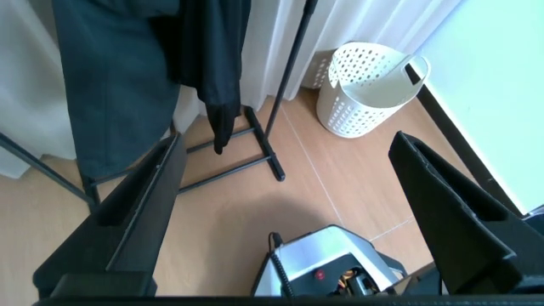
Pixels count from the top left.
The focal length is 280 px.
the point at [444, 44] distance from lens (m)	1.4
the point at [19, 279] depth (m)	1.0
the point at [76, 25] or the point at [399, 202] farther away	point at [399, 202]
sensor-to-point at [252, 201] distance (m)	1.2
